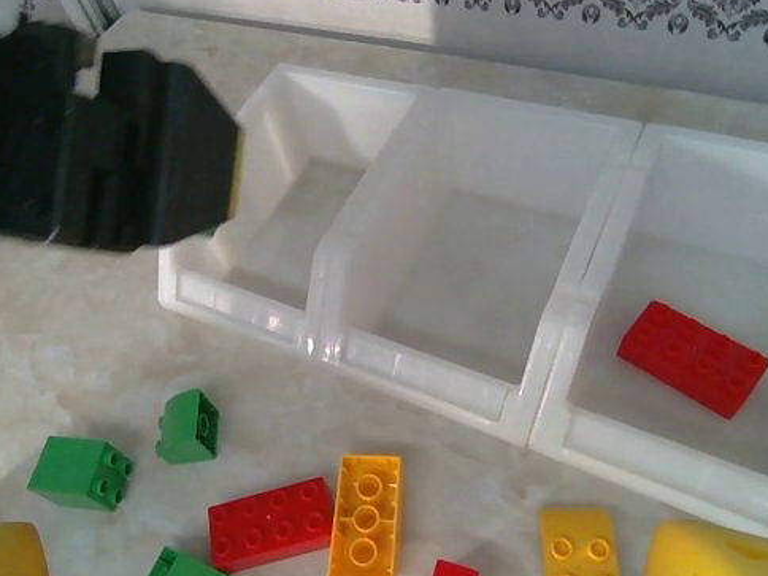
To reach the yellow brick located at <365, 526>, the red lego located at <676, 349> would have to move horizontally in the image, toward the left.
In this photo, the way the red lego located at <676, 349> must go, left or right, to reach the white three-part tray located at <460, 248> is left.
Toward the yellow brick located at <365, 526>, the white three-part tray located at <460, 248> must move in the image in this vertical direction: down.
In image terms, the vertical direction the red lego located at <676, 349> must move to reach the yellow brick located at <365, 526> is down.
